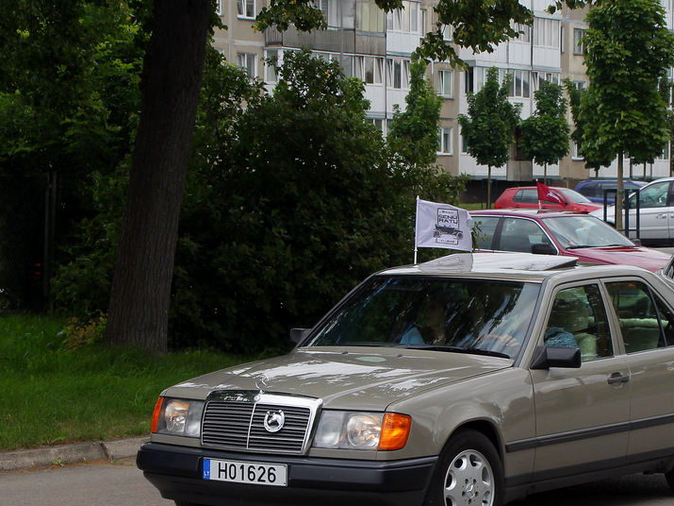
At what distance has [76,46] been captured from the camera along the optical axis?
1521 cm

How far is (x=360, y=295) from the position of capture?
795 cm

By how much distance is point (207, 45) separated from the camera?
1586 cm

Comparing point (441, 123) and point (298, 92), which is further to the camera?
point (441, 123)

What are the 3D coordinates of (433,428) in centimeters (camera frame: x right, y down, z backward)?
(46, 84, -625)

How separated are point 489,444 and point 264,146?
8.83 meters

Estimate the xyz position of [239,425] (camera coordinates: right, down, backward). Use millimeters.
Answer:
(-478, 850, -6493)

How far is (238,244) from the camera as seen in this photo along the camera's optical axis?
1434cm

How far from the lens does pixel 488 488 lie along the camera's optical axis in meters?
6.60

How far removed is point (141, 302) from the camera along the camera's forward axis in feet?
42.0

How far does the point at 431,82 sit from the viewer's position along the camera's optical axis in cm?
6669

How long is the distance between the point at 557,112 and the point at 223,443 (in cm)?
6329

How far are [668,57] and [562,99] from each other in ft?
129

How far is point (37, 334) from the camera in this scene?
47.8 ft

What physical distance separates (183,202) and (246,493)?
345 inches

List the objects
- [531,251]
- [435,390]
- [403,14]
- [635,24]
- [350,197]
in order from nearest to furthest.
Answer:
[435,390] < [350,197] < [531,251] < [635,24] < [403,14]

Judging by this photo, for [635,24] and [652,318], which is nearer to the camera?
[652,318]

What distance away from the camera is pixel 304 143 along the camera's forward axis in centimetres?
1491

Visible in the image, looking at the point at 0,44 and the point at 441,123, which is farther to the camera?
the point at 441,123

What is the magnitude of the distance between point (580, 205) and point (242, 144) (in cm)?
2588

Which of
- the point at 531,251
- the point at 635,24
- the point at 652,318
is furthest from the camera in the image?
the point at 635,24

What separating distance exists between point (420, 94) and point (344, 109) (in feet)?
154

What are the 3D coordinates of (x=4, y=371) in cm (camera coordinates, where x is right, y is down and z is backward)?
(-306, 109, -1224)
